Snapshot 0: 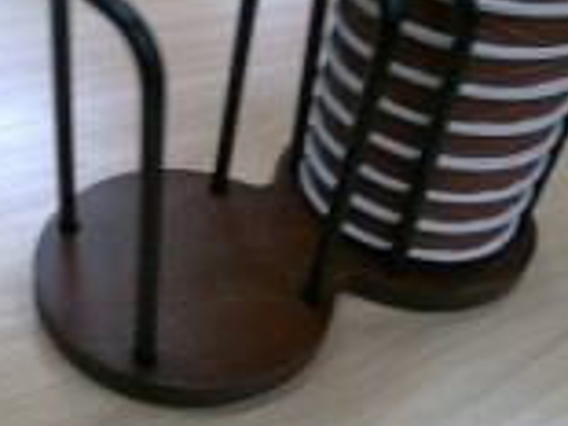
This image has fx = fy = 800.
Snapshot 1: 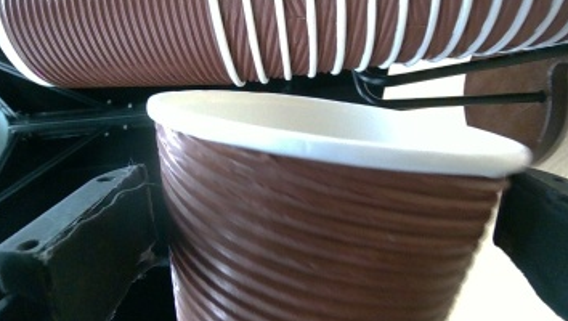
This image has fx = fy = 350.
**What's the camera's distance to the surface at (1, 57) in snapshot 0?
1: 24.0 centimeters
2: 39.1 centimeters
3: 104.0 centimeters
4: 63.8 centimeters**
2

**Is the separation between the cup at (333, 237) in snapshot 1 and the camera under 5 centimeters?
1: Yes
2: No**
2

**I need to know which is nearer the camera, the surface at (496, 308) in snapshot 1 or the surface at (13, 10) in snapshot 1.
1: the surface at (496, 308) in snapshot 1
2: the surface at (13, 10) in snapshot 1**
2

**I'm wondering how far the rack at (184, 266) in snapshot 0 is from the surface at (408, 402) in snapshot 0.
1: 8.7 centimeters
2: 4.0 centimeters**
1

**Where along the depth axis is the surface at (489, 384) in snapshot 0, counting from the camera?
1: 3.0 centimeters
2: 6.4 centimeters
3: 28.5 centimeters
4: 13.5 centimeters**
3

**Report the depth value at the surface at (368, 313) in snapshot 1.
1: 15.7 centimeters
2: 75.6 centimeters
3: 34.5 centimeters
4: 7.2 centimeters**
4

